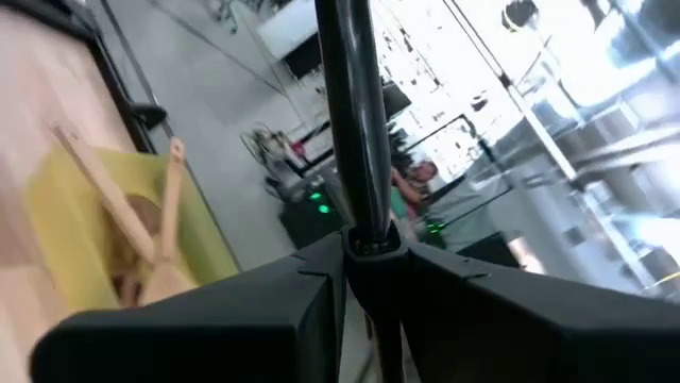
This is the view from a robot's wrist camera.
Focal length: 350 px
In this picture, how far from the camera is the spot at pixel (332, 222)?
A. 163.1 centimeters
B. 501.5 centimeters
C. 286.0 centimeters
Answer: C
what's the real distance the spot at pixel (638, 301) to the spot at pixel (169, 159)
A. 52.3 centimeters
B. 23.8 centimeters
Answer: A
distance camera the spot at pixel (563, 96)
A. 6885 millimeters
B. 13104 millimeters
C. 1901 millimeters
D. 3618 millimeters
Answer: D
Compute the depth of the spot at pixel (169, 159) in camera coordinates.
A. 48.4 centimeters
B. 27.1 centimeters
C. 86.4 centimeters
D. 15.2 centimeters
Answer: A
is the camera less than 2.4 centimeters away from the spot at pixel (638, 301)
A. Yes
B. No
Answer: B
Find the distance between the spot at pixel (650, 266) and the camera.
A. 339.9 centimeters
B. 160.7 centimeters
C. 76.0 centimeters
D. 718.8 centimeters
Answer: A
